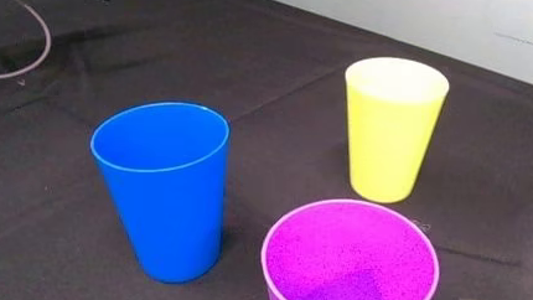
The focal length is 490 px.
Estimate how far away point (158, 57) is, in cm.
50.7
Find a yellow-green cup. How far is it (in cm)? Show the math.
Position in the image: (389, 166)
Edge pixels: (397, 58), (397, 201)
Apparent span = 201 - 58 = 143 px
Real span ≈ 9.5 cm
Depth = focal length * real span / apparent span = 490 * 9.5 / 143 = 32.6 cm
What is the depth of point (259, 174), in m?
0.35
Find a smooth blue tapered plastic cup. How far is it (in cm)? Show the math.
Position in the image: (161, 154)
Edge pixels: (146, 105), (213, 264)
Apparent span = sqrt((213 - 146)^2 + (264 - 105)^2) = 173 px
Real span ≈ 9.2 cm
Depth = focal length * real span / apparent span = 490 * 9.2 / 173 = 26.1 cm
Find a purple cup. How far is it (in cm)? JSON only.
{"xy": [351, 269], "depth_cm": 21.8}
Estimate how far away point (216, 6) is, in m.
0.65
